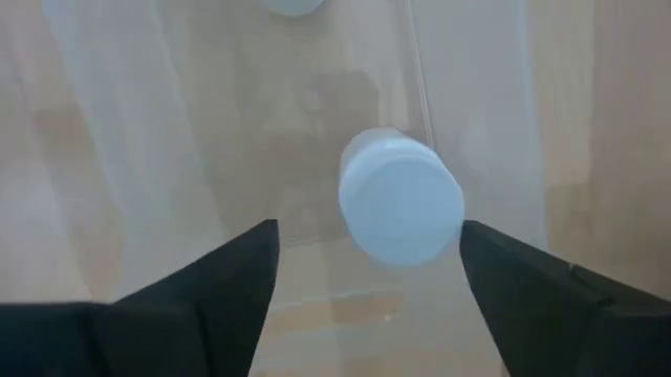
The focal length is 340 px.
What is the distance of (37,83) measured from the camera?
176 mm

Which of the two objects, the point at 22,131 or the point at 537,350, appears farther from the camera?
the point at 22,131

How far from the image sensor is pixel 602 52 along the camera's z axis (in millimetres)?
158

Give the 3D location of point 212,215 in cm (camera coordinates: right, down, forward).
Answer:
(-6.8, 1.6, 18.6)

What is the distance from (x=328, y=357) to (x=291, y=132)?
135mm

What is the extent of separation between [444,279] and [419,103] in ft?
0.316

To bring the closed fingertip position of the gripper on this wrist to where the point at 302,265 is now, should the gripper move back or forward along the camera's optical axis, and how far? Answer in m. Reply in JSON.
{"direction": "forward", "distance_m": 0.081}

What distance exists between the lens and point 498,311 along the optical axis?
0.083 m

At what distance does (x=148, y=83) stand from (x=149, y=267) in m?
0.104

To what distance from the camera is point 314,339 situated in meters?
0.200

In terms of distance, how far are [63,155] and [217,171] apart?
0.087 metres

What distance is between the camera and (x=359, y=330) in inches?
7.74

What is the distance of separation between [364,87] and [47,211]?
19.1 centimetres

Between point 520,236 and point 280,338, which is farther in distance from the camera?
point 280,338

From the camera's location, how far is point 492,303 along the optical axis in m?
0.086

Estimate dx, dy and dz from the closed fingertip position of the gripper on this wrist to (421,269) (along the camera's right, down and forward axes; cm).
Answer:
(3.7, 2.8, 7.7)

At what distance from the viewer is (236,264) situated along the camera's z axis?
3.03 inches

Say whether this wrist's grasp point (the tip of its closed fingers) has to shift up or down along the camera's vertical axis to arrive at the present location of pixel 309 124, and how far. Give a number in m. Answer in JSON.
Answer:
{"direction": "up", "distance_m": 0.050}

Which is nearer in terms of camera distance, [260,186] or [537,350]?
[537,350]

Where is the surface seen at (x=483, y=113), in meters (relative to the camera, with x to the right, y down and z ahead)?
(0.074, -0.036, 0.167)

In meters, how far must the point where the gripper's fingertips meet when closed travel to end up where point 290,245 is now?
0.087

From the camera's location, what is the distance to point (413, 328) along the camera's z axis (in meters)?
0.194

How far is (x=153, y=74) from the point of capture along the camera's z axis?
172mm

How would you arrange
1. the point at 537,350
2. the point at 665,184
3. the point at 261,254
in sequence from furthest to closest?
the point at 665,184 > the point at 261,254 > the point at 537,350

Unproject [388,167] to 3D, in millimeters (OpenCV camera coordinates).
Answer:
(16, -6, 102)

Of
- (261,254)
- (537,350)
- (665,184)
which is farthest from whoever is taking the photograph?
(665,184)

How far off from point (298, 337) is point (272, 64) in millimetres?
154
